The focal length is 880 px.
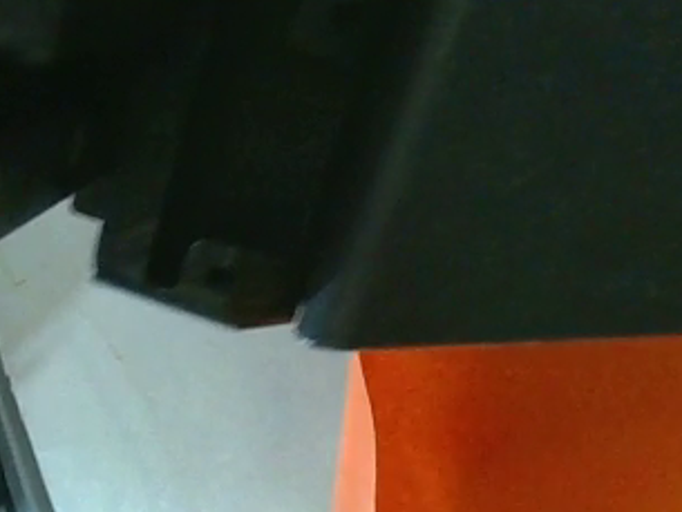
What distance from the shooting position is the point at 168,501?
20.8cm

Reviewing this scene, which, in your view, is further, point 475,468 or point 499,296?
point 475,468

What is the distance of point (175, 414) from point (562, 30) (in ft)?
0.554

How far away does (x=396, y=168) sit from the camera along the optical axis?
6.9cm

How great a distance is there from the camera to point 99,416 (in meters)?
0.243

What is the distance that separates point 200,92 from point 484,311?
0.030 meters

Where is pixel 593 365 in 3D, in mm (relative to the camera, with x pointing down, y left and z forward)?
(16, -37, 128)

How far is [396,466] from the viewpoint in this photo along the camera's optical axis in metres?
0.149

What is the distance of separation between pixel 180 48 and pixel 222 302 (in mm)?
23

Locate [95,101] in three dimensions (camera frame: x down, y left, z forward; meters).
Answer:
(-0.013, 0.021, 0.076)

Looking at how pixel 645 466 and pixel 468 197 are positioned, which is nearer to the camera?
pixel 468 197

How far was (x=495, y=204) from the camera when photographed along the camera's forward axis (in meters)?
0.071

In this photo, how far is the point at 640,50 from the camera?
6.6cm

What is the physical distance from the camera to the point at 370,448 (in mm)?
156

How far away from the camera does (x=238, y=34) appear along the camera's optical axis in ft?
0.240

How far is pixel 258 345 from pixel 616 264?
0.418 feet

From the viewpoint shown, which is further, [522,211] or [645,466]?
[645,466]

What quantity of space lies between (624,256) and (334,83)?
2.8 cm

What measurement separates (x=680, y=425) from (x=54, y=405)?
0.663ft

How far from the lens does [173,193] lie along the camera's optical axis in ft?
0.255

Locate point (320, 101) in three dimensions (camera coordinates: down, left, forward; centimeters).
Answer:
(-1.3, 0.2, 7.6)
